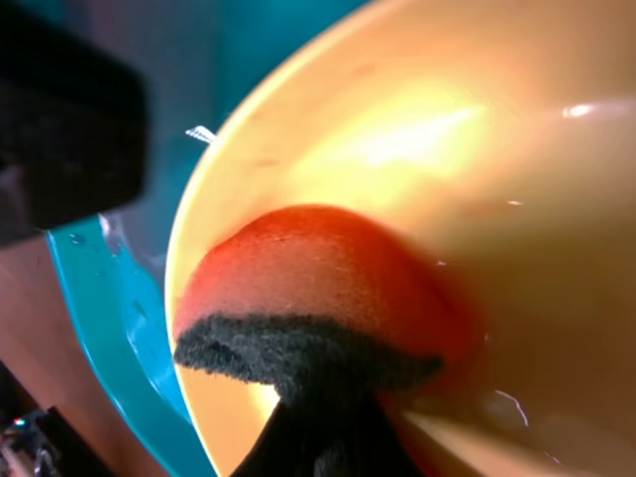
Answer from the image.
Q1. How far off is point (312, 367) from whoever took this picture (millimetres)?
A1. 75 millimetres or so.

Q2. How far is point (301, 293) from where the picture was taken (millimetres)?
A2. Roughly 79 millimetres from the viewpoint.

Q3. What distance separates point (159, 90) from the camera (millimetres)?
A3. Estimated at 106 millimetres.

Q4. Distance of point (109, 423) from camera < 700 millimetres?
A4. yes

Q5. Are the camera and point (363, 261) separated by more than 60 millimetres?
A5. yes

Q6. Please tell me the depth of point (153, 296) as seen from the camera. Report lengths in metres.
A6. Approximately 0.160 metres.

